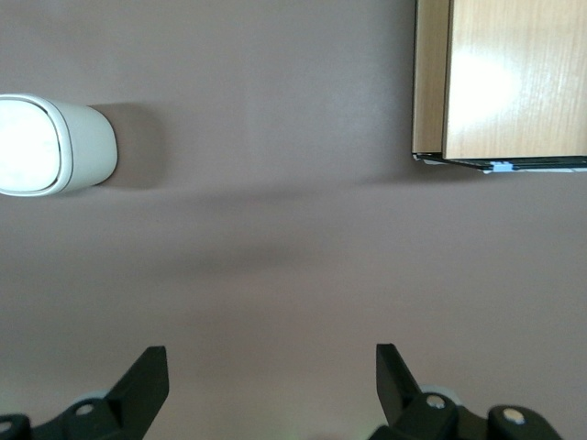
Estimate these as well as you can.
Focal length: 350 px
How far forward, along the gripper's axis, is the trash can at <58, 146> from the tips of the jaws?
30.2 centimeters

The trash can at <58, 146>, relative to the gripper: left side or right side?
Left

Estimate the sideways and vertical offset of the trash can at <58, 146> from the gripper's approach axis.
29.4 centimeters to the left; 11.0 centimeters up

